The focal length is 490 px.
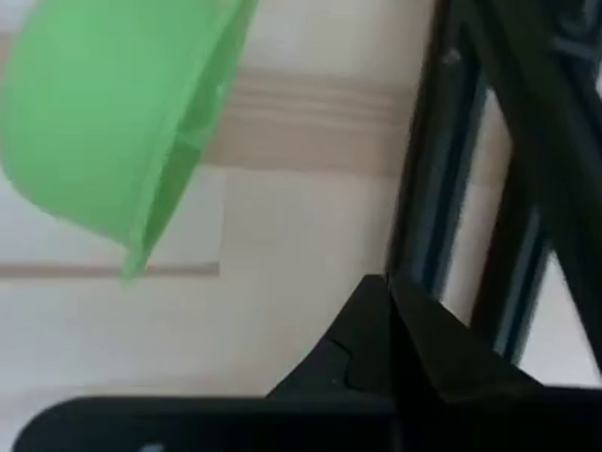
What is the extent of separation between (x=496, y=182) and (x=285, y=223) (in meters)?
0.11

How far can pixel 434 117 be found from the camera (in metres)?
0.19

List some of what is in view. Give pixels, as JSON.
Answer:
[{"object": "green cup", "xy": [122, 113]}]

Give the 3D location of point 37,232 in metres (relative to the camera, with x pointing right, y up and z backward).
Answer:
(-0.088, -0.002, -0.171)

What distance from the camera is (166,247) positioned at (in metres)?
0.19

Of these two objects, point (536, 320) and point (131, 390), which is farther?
point (536, 320)

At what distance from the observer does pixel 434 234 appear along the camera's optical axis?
21.0cm

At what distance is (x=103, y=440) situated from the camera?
0.04 metres

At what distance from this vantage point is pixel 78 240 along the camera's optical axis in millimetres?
177

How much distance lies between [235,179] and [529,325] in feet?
0.57

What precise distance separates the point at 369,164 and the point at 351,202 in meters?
0.02

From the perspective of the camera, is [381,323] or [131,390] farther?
[131,390]

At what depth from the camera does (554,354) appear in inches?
11.78

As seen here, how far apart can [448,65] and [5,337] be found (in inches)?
7.43

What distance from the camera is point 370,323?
80 mm

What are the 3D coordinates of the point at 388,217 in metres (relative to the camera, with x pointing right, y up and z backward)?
(0.040, 0.004, -0.222)

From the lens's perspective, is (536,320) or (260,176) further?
(536,320)

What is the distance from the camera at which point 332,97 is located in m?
0.19
